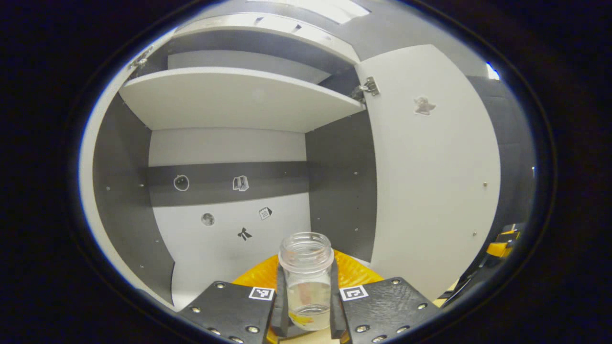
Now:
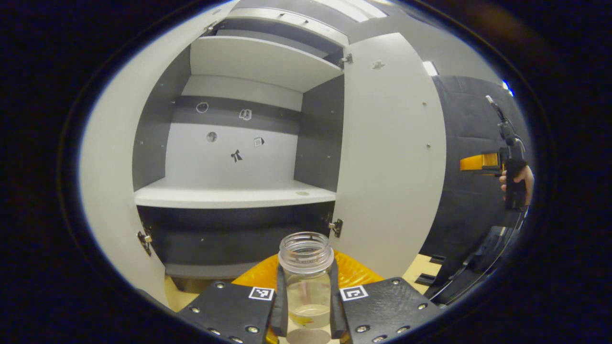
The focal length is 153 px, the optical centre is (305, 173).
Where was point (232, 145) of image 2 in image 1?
[235, 223]
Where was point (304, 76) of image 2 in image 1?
[308, 116]
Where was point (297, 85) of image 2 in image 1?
[295, 125]
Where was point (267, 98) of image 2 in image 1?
[262, 151]
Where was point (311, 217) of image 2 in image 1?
hidden
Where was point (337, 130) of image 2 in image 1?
[369, 201]
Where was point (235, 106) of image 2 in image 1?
[223, 174]
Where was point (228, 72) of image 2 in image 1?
[200, 124]
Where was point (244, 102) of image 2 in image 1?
[232, 164]
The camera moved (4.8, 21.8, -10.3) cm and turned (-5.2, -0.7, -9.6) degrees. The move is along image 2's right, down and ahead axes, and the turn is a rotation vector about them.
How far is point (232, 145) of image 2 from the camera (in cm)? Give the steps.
In image 1: (235, 223)
Lens distortion: too large to triangulate
Depth by eye ≈ 51.6 cm
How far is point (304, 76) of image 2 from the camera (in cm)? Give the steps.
In image 1: (308, 116)
Lens distortion: too large to triangulate
Depth by eye ≈ 47.8 cm
